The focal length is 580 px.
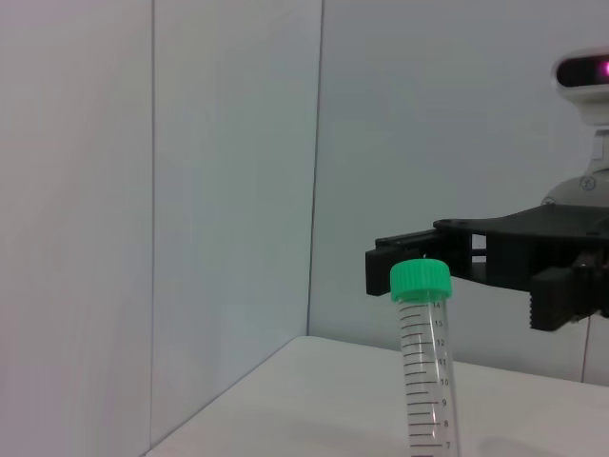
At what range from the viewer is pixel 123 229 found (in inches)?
18.72

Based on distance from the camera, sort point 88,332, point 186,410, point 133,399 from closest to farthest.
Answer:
point 88,332
point 133,399
point 186,410

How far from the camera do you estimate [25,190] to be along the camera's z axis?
38.1 cm

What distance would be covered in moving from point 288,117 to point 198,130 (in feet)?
0.71

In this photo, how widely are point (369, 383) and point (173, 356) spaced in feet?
0.89

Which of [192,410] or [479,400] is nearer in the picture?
[192,410]

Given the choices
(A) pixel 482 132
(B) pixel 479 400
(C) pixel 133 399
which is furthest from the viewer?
(A) pixel 482 132

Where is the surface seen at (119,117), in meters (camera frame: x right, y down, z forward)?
(-0.140, -0.089, 0.457)

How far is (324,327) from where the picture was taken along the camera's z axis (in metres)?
0.90

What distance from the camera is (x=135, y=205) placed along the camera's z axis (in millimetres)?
486

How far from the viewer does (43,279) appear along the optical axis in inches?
15.88

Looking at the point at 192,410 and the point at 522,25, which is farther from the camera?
the point at 522,25

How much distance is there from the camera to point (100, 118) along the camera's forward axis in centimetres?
43.7

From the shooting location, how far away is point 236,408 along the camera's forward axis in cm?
63.4

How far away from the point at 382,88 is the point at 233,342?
0.41 m

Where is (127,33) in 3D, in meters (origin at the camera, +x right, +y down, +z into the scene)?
(-0.133, -0.153, 0.454)

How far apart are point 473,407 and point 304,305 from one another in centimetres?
30.1

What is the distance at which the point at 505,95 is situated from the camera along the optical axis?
0.76 meters

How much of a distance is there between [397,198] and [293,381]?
29.8cm

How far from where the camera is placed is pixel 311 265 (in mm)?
891

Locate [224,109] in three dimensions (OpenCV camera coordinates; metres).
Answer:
(-0.077, -0.125, 0.602)

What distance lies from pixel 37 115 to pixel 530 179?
608 millimetres

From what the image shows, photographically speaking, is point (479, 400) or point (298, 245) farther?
point (298, 245)
